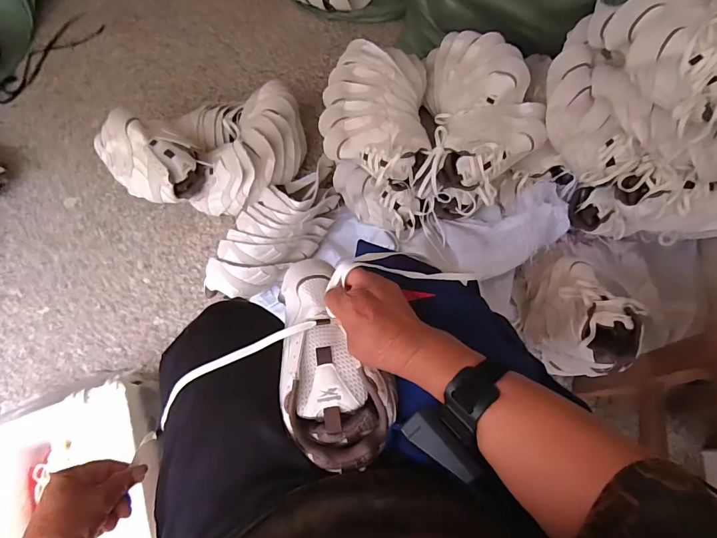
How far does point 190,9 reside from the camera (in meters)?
1.30

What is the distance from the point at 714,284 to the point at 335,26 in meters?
1.23

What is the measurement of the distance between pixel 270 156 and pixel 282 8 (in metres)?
0.72

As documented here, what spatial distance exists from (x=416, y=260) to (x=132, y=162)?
2.162 feet

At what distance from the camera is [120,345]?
2.860 ft

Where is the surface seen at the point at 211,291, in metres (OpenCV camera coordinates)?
(-0.299, 0.045, 0.830)

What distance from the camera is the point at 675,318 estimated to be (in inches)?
32.73

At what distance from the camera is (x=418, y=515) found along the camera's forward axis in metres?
0.31

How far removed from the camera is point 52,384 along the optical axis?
0.84 meters

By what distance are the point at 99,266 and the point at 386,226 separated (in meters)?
0.67

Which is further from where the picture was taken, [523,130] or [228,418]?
[523,130]

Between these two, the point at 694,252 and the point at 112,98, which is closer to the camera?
the point at 694,252

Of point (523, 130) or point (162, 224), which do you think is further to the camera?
point (162, 224)

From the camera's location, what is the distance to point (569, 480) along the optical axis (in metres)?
0.28

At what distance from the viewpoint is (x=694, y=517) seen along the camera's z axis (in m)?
0.22

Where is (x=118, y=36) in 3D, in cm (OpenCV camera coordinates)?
(-73.4, -71.2, 124.5)

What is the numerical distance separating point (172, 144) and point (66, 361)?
50.7cm

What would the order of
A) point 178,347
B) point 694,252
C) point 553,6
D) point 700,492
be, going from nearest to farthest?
point 700,492, point 178,347, point 553,6, point 694,252

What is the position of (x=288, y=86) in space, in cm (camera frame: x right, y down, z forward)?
(-20.4, -53.0, 117.9)

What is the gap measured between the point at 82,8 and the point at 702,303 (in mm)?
1894

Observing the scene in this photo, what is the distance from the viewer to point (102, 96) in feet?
3.73

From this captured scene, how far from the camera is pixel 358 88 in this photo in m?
0.82

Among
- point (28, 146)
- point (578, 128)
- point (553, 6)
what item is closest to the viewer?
point (578, 128)
